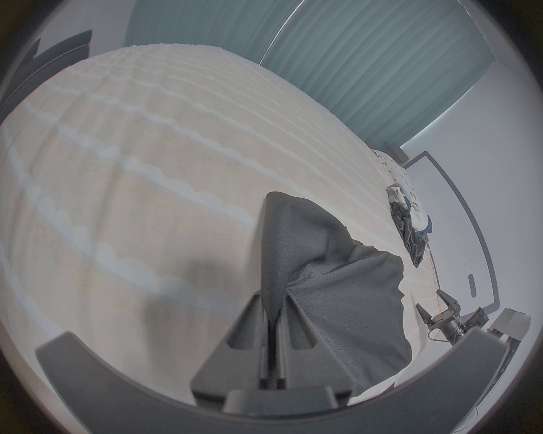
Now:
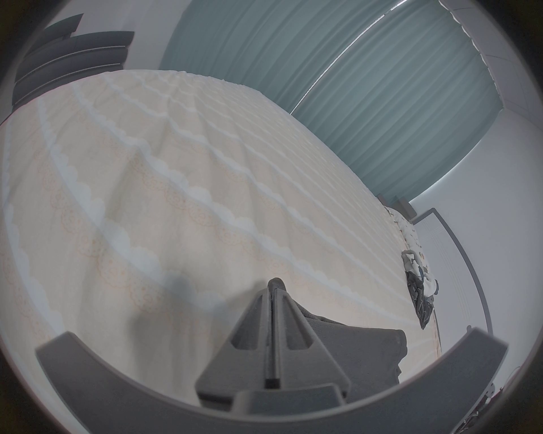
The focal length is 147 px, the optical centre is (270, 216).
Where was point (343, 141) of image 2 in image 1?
[320, 85]
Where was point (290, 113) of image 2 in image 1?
[259, 63]
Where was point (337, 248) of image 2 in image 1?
[253, 133]
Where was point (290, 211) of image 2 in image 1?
[193, 103]
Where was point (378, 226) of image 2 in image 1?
[351, 152]
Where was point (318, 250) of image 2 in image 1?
[217, 126]
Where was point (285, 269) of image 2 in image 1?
[163, 129]
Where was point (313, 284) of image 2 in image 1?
[194, 143]
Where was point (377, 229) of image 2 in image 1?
[347, 152]
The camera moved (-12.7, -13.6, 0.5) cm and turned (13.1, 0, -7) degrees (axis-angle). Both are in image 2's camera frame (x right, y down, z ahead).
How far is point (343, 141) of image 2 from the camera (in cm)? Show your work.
Same point in image 1: (320, 85)
Lens distortion: too large to triangulate
Depth ≈ 123.0 cm
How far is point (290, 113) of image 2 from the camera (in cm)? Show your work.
Same point in image 1: (259, 63)
Lens distortion: too large to triangulate
Depth ≈ 117.1 cm
